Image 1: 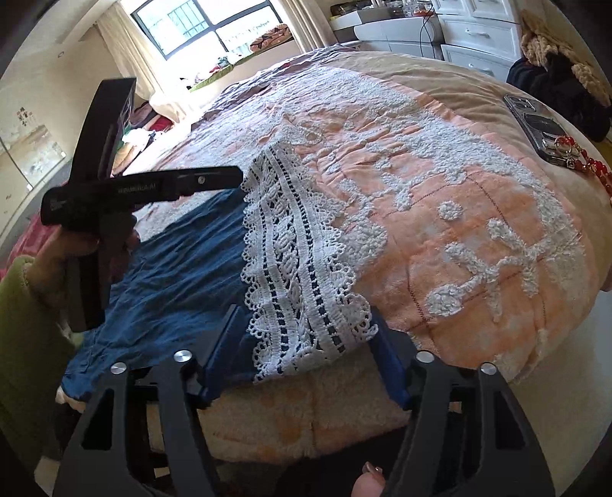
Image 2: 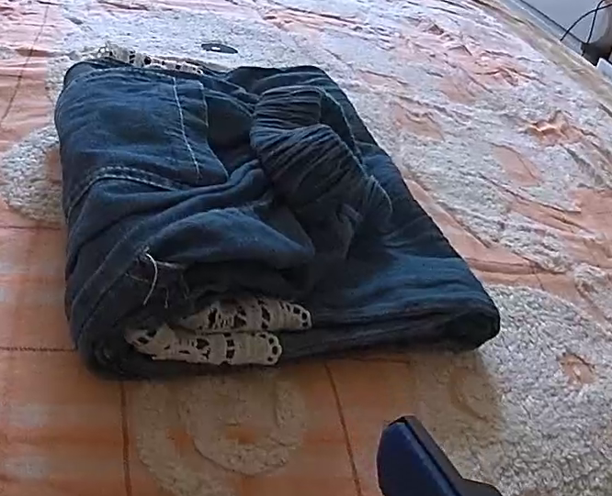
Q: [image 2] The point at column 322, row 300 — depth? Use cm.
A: 22.6 cm
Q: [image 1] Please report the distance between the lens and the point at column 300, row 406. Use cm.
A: 10.9 cm
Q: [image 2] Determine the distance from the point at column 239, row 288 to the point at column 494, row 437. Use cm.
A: 12.9 cm
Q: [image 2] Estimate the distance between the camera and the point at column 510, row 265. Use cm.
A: 32.9 cm
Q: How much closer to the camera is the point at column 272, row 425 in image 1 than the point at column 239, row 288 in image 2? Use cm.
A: 9.1 cm
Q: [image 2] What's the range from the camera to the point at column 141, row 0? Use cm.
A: 51.2 cm
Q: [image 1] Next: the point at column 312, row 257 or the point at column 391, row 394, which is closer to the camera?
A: The point at column 391, row 394
